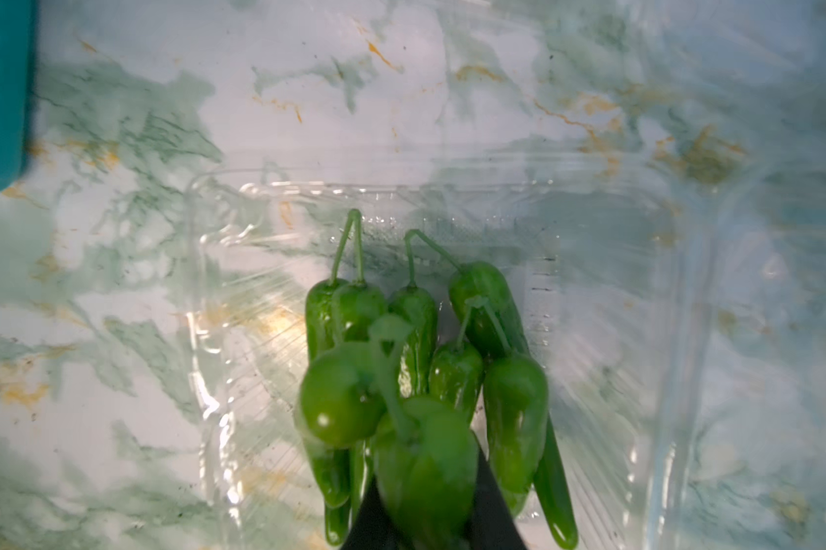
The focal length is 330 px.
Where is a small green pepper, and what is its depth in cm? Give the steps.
Position in the image: (457, 371)
Opposite edges: (431, 363), (484, 371)
Size in the image = √((484 − 431)² + (371 − 363)²) = 54 px
Physical size ≈ 1.9 cm
Depth = focal length × physical size ÷ size in the image = 330 × 1.9 ÷ 54 = 11.6 cm
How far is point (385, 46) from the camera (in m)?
0.128
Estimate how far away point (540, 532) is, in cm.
15.5
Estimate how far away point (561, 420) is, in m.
0.145
